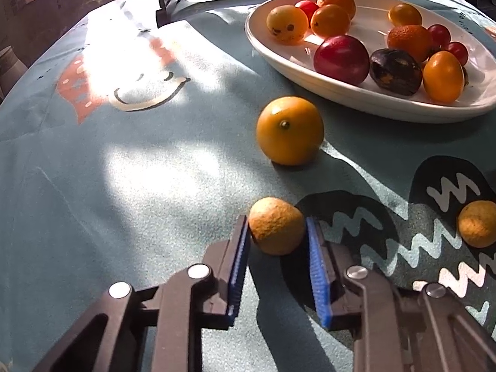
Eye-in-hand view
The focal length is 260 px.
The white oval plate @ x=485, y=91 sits 17.7 centimeters from the camera.
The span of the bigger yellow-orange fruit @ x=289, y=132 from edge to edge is 3.6 centimeters.
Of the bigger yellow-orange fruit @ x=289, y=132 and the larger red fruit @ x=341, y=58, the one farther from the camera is the larger red fruit.
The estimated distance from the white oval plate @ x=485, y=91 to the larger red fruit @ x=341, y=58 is 14.4 centimeters.
